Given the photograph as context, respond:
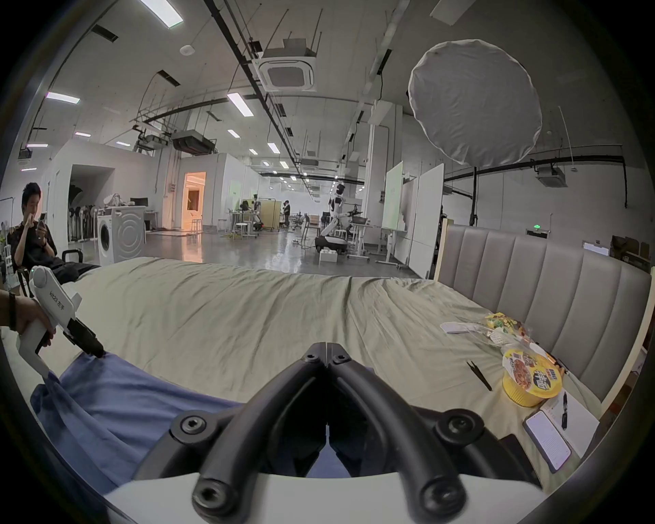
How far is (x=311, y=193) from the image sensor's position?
23.635ft

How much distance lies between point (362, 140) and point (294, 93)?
9.784 feet

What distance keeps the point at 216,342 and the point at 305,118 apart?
802.8 cm

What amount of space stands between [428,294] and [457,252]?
298 millimetres

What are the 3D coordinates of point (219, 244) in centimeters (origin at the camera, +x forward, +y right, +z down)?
(433.6, -268.7, -43.7)

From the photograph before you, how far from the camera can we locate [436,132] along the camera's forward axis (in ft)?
2.883

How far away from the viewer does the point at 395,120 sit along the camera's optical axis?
16.777 ft

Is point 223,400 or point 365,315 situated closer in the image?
point 223,400

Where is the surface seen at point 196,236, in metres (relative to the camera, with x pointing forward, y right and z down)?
(5.202, -4.155, -0.826)

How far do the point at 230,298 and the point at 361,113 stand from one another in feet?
23.897

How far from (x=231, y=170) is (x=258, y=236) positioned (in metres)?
3.039

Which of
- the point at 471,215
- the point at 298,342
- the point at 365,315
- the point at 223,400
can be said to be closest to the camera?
the point at 223,400

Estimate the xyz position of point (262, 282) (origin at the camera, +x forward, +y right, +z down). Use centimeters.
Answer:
(78.3, -27.6, 8.4)

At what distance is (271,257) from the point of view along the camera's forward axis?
3675mm

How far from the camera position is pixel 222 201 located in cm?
617.0

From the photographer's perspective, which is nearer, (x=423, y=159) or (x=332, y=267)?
(x=332, y=267)

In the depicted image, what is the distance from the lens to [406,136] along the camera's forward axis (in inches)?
238.01

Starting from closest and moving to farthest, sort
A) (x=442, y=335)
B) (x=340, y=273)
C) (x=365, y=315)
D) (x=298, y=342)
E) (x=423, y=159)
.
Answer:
(x=298, y=342) < (x=442, y=335) < (x=365, y=315) < (x=340, y=273) < (x=423, y=159)

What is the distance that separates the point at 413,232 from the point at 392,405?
3567mm

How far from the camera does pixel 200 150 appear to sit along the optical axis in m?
5.381

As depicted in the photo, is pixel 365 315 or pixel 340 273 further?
pixel 340 273

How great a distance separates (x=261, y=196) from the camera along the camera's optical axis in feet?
23.340

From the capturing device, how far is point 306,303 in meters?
0.636
